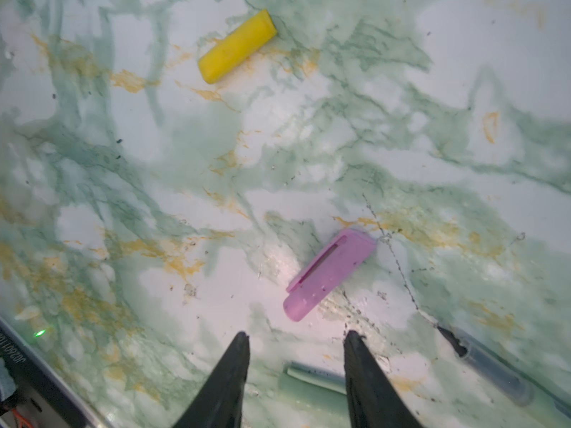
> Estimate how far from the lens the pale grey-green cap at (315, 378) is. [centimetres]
Around 13.9 centimetres.
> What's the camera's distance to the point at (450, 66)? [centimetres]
Around 10.1 centimetres.
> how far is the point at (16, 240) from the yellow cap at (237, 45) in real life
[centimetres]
Around 23.7 centimetres.
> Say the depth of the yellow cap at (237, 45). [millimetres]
Around 116 millimetres.
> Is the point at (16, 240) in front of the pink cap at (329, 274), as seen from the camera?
Nope.
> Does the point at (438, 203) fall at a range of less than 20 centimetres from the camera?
Yep.
